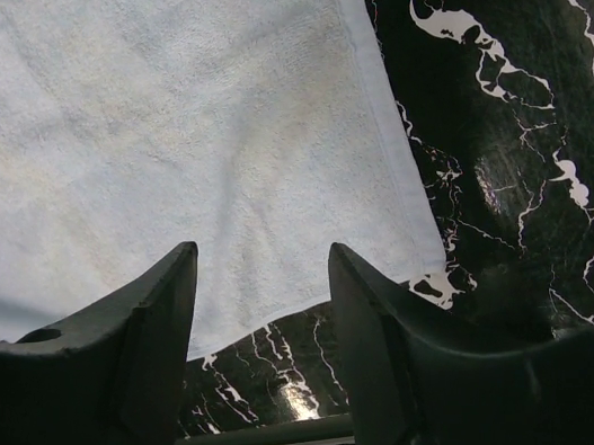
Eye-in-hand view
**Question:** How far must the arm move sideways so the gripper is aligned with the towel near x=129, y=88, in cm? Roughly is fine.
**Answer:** 9 cm to the left

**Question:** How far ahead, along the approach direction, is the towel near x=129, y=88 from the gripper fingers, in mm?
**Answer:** About 162 mm

